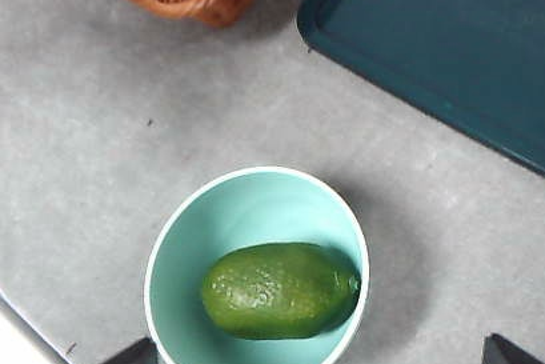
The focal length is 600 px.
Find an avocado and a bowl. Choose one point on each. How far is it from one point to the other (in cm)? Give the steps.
Avocado: at (280, 288), depth ≈ 30.0 cm
Bowl: at (183, 255), depth ≈ 33.2 cm
Gap across the image ≈ 5.8 cm
Depth gap = 33.2 - 30.0 = 3.2 cm
Straight-line distance = √(gap across the image² + depth gap²) = √(5.8² + 3.2²) = 6.6 cm
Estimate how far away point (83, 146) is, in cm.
43.0
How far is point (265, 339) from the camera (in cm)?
31.9
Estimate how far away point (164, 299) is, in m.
0.318
